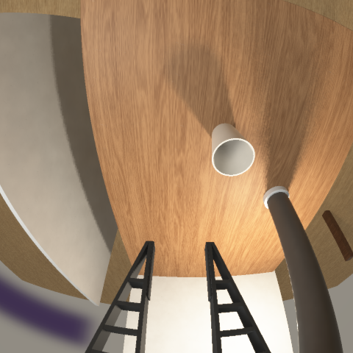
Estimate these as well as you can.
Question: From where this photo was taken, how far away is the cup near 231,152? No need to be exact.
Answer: roughly 18 inches

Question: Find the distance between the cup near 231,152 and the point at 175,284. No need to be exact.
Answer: roughly 31 inches

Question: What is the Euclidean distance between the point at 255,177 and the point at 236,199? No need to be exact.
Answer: roughly 4 inches

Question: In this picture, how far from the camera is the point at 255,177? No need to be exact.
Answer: roughly 22 inches

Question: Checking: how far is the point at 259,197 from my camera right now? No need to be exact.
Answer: roughly 23 inches

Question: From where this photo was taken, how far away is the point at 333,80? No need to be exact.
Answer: roughly 14 inches

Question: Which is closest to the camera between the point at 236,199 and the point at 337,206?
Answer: the point at 236,199

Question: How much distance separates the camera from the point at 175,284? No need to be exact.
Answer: roughly 36 inches

